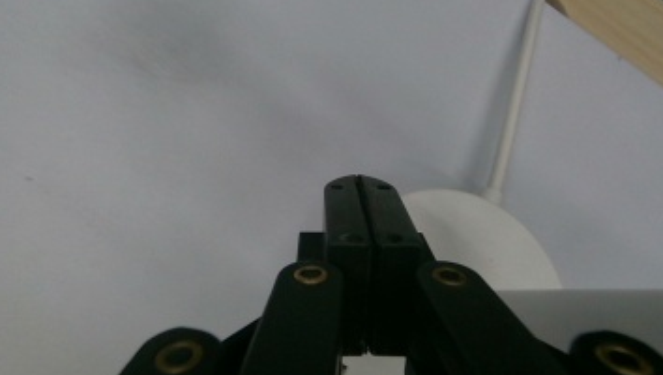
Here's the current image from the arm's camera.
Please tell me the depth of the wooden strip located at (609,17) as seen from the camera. About 24.7 cm
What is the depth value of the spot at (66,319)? About 14.9 cm
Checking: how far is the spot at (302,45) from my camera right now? About 19.9 cm
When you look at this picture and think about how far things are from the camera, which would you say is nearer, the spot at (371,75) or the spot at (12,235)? The spot at (12,235)
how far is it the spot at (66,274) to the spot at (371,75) About 16.0 cm
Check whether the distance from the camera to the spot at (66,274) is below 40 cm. Yes
